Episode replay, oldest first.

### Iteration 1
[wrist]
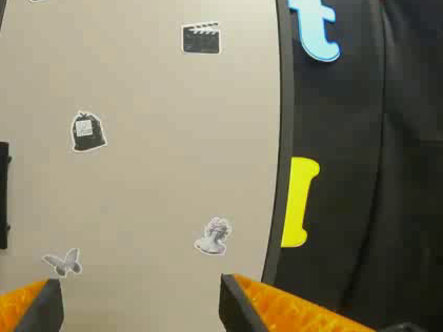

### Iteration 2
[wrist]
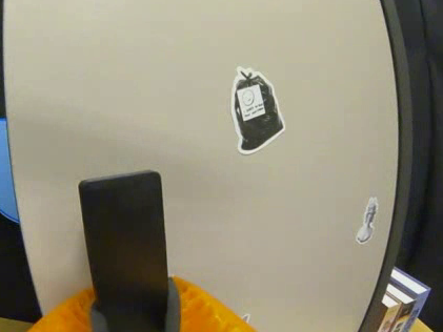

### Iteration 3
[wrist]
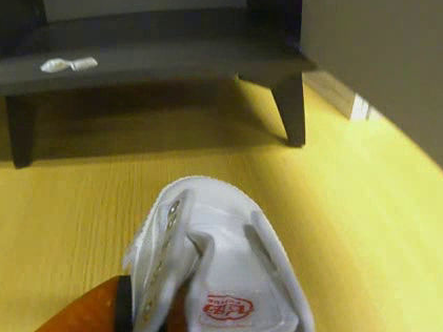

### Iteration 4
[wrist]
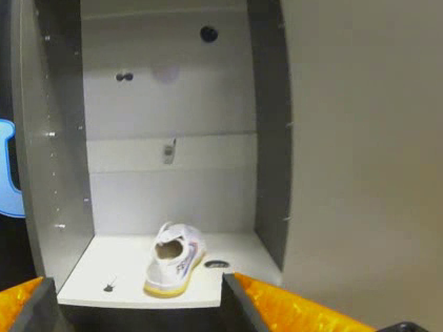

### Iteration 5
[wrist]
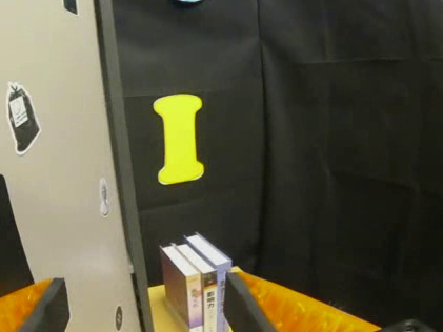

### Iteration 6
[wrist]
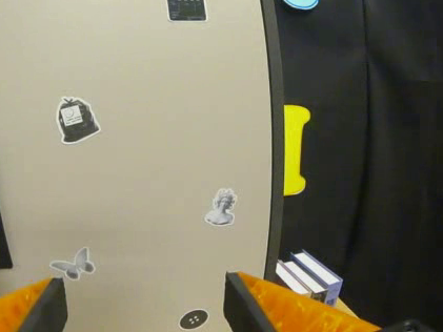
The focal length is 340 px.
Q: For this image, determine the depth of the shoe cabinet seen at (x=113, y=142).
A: 33 centimeters
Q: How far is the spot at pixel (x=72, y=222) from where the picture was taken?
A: 32 centimeters
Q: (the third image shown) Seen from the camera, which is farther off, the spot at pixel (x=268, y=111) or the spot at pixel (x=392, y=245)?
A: the spot at pixel (x=268, y=111)
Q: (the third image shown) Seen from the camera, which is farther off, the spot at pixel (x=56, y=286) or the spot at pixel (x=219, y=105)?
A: the spot at pixel (x=219, y=105)
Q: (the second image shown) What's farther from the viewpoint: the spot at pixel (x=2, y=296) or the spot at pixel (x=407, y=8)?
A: the spot at pixel (x=407, y=8)
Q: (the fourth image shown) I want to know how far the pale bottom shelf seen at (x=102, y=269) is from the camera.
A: 54 centimeters
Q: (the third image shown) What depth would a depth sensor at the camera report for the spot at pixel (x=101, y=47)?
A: 33 centimeters
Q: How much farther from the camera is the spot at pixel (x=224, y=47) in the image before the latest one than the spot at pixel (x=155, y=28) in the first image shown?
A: 69 centimeters
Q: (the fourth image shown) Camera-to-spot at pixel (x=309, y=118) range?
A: 41 centimeters
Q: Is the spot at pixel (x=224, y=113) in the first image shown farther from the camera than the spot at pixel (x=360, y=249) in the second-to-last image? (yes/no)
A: no
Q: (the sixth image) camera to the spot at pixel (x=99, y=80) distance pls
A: 31 centimeters
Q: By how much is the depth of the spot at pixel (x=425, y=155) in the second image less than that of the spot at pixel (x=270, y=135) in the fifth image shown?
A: 25 centimeters
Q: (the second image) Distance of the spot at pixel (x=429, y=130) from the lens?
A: 94 centimeters
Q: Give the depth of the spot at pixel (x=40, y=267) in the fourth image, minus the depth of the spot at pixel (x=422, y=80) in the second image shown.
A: -51 centimeters
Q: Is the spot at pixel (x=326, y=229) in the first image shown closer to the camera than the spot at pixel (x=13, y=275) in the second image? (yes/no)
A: no
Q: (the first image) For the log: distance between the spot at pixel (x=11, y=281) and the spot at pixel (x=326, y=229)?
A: 96 centimeters
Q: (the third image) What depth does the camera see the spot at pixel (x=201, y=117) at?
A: 43 centimeters
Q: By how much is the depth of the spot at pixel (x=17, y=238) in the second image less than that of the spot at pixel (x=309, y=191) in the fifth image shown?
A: 46 centimeters
